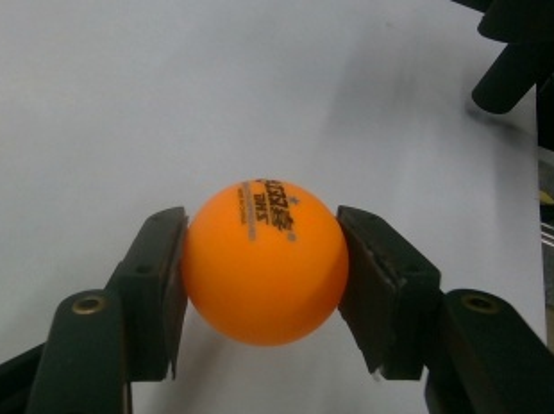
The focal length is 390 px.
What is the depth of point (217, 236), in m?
0.072
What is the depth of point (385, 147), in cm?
21.1
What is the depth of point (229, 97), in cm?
21.3
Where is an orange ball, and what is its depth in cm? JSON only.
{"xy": [263, 257], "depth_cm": 6.7}
